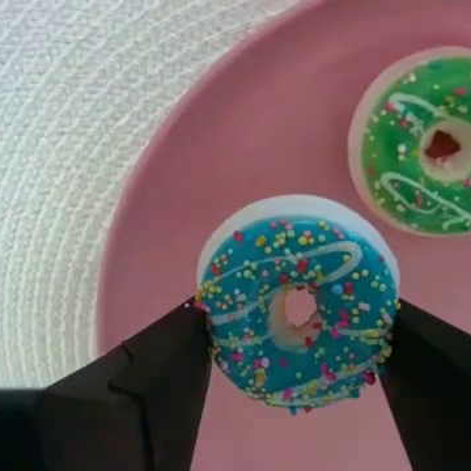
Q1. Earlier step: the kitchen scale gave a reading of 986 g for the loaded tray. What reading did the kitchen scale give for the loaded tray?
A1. The scale read 986 g.

Q2. Is the tiny green donut seen at (446, 141) on the left or right of the gripper as seen in the photo?
A2. right

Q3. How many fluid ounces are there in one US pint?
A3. There are 16 US fluid ounces in one US pint.

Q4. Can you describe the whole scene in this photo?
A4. A dark gripper reaches in from the bottom edge, with its fingers on either side of a blue-frosted donut covered in colorful sprinkles. A green-frosted donut lies toward the upper right on a pink, round-edged surface that looks like a plate. Beneath it is a white woven mat.

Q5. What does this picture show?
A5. It shows a black gripper around a sprinkled blue donut over a pink plate-like surface, with a green donut nearby.

Q6. The tiny green donut seen at (446, 141): how far above or below the gripper axis, as the wrist camera sees it? A rough figure will do.
A6. up: 4 centimetres

